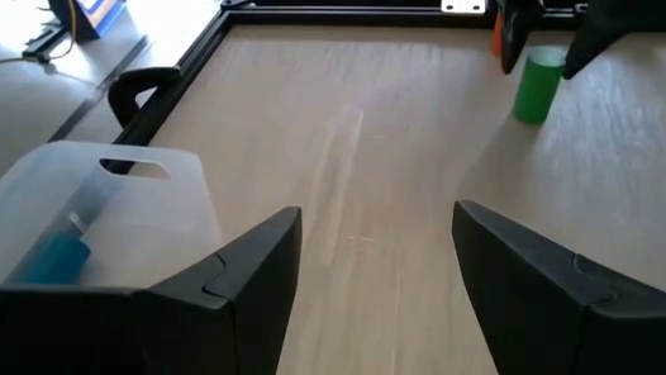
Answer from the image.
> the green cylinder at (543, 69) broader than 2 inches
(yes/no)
No
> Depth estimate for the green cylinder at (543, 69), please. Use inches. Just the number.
13
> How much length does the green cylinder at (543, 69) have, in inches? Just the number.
3
